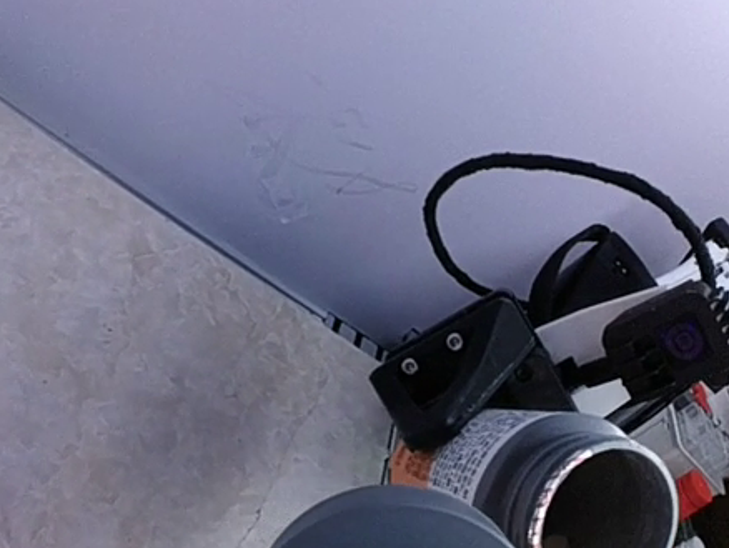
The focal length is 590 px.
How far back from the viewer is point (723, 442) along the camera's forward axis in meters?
0.768

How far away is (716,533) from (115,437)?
3.125m

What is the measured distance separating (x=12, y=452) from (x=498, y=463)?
33.1 cm

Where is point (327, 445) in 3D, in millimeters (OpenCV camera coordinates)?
(-33, 149, 497)

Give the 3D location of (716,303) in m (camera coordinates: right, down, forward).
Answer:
(0.128, 0.009, 0.188)

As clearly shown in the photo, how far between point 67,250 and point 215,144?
0.216 m

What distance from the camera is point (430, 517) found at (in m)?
0.083

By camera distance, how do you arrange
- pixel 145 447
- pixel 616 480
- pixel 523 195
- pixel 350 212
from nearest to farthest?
pixel 616 480
pixel 145 447
pixel 523 195
pixel 350 212

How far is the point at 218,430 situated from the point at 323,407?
11.7cm

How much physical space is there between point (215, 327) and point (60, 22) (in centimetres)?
39.9

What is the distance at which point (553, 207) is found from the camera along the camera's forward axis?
598 millimetres

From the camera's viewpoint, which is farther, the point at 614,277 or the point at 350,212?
the point at 350,212

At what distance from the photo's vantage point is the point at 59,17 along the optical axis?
0.564m

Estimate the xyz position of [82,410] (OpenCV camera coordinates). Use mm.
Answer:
(-201, 94, 378)

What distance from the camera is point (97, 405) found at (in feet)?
1.277

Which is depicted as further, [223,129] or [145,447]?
[223,129]

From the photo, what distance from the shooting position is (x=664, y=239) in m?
0.592

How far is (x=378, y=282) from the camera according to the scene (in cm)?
67.8

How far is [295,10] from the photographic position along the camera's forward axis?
1.761ft

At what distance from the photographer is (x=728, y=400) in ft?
3.767

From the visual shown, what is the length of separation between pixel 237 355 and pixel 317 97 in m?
0.268

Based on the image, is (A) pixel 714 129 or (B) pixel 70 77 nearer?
(A) pixel 714 129

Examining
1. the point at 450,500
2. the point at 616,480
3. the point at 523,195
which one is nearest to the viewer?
the point at 450,500
